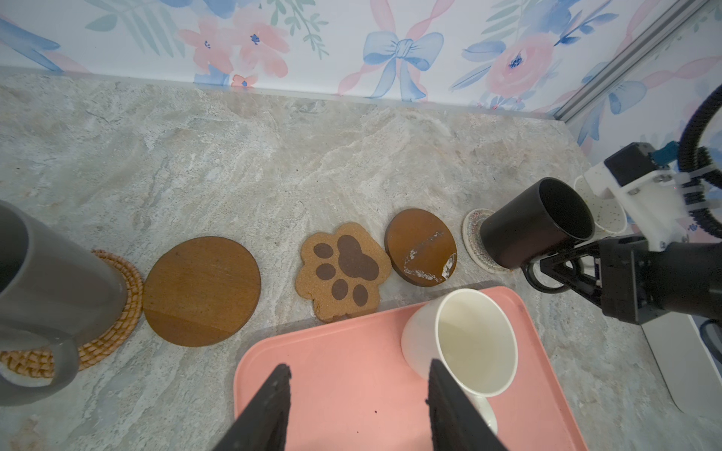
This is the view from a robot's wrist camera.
The distance separating the black cup from the fingertips is 298 millimeters.
